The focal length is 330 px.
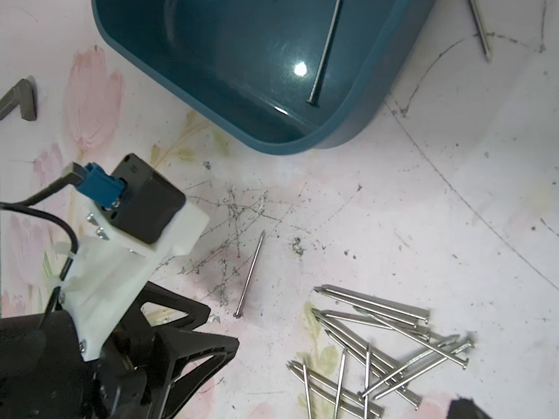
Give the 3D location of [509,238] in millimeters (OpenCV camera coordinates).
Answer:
(128, 15, 178)

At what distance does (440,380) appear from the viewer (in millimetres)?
196

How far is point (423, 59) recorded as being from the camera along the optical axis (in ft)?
0.661

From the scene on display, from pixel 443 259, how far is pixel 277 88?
6.39 inches

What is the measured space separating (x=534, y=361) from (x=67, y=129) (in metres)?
0.498

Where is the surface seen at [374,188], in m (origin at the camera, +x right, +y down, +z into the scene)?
(0.064, -0.012, 0.219)

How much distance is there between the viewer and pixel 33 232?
476mm

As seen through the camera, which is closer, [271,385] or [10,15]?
[271,385]

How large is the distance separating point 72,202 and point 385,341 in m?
0.393

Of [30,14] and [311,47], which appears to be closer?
[311,47]

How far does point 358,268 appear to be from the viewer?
0.224 metres

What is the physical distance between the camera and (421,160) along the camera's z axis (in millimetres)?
202

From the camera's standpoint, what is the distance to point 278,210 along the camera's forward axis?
10.20 inches

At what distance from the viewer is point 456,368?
0.191 meters

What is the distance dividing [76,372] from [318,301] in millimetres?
152

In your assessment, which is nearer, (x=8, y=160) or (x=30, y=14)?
(x=30, y=14)

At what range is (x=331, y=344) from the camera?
0.772 ft

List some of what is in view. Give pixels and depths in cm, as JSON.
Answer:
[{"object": "teal storage box", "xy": [232, 20], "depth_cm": 27.6}]
